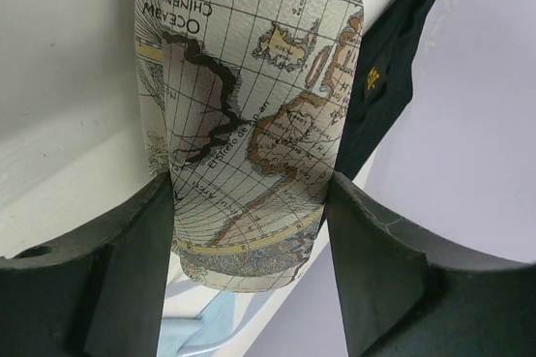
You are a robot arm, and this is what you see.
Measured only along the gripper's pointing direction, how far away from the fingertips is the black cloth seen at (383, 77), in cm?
22.5 cm along the approach axis.
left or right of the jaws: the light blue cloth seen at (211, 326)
Pretty sure it's left.
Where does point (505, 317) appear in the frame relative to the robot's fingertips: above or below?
Point (505, 317) appears below the robot's fingertips in the frame.
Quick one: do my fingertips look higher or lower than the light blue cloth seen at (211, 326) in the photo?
The fingertips are higher in the photo.
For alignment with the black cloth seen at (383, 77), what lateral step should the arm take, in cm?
Maybe 13.9 cm to the right.
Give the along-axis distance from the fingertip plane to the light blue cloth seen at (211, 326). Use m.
Estimated 0.010 m.
